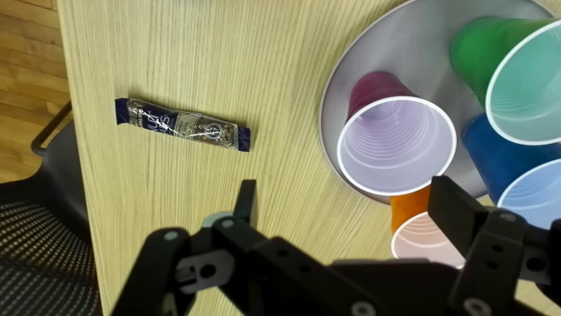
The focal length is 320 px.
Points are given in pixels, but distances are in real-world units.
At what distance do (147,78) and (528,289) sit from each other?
625mm

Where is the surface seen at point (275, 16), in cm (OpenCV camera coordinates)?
(-0.7, -14.4, 32.7)

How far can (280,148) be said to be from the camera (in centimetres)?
40.8

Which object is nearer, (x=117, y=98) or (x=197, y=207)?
(x=117, y=98)

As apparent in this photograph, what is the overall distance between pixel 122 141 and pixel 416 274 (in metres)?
0.421

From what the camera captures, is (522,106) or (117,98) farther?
(117,98)

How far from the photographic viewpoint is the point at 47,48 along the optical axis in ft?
3.819

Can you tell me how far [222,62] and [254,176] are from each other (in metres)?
0.156

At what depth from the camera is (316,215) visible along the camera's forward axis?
46.1cm

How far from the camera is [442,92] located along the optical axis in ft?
1.153

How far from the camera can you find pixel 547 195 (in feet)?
1.003

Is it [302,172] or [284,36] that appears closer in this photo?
[284,36]

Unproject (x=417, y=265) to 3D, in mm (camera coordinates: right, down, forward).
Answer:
(40, 32, 95)

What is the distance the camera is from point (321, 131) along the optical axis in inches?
15.18

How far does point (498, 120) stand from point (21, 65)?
5.008 ft

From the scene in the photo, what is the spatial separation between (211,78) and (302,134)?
0.126 m

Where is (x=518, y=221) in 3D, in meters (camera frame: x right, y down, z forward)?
(0.083, 0.022, 0.113)

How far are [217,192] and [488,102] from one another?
13.35 inches

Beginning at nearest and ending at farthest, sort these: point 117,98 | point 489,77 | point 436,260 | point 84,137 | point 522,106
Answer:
1. point 489,77
2. point 522,106
3. point 436,260
4. point 117,98
5. point 84,137

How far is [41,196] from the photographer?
862 millimetres

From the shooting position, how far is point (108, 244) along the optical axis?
53.7 cm

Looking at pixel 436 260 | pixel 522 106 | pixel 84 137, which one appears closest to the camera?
pixel 522 106

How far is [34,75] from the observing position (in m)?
1.226
